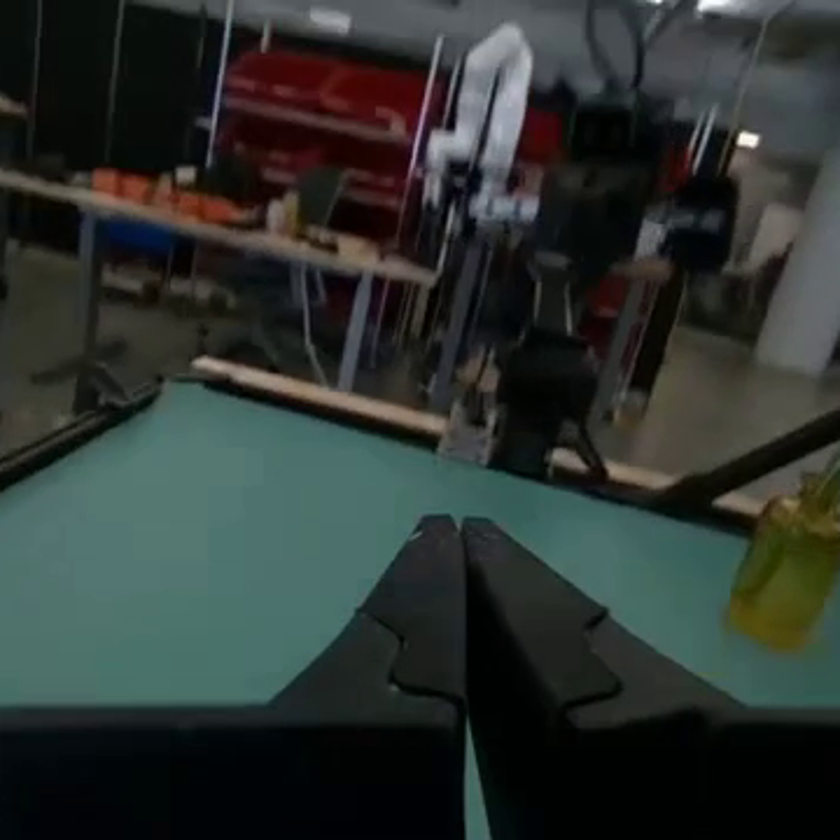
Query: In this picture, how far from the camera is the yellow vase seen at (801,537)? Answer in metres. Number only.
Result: 0.541
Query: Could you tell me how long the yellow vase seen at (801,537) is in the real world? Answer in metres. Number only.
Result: 0.117
